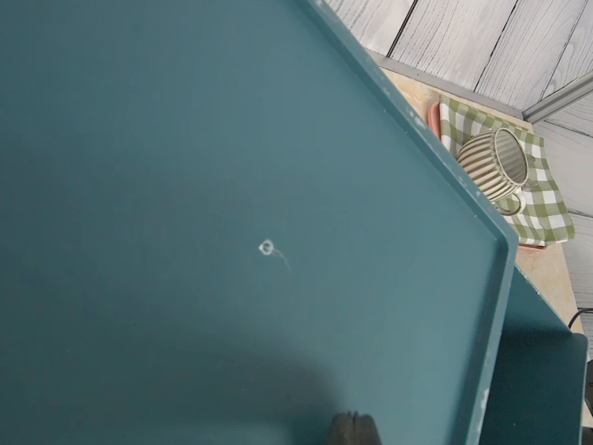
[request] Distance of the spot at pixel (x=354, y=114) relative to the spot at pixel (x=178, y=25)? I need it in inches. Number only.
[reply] 2.4
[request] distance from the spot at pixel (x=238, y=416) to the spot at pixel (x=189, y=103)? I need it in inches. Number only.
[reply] 3.0
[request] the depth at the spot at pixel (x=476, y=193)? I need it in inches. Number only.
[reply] 5.6
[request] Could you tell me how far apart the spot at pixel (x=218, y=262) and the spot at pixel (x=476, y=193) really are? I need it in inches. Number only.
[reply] 4.7
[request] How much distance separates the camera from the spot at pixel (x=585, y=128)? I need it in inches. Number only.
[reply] 23.7
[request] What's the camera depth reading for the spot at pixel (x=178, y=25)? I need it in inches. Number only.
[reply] 3.8
